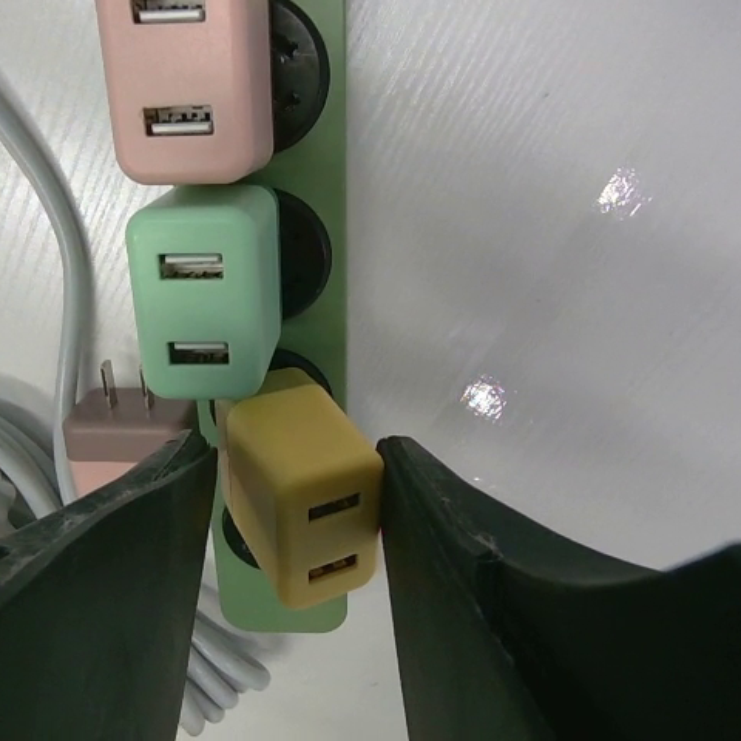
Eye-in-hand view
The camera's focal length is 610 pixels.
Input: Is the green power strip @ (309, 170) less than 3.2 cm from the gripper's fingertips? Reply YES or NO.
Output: NO
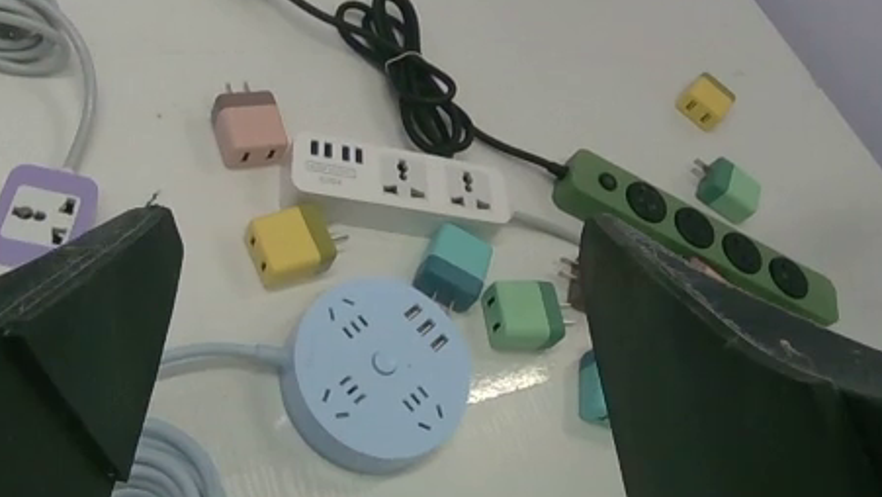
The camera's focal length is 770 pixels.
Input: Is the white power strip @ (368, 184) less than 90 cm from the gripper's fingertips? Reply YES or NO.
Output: YES
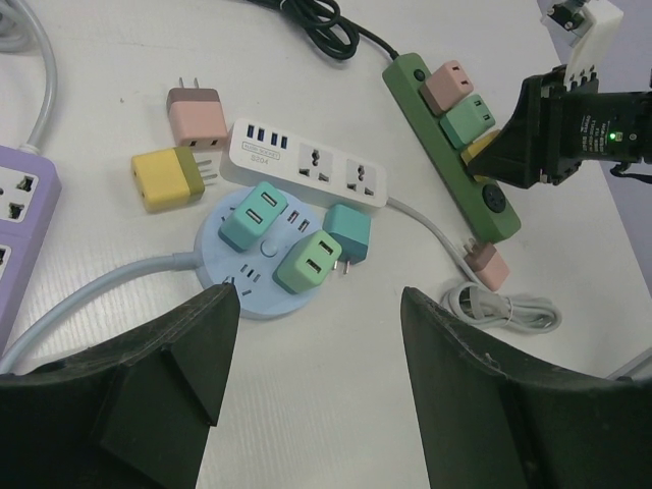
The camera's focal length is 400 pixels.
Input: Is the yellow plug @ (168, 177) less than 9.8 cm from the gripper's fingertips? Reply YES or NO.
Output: NO
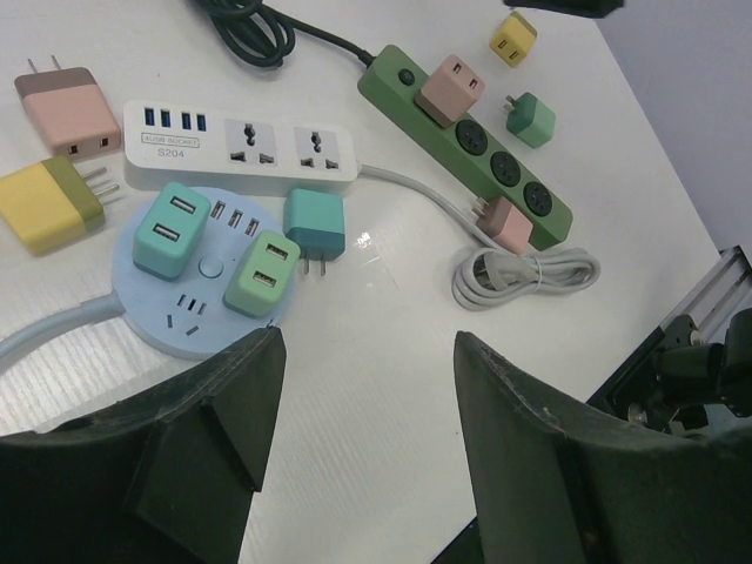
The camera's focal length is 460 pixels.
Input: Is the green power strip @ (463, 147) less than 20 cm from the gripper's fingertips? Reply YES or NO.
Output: NO
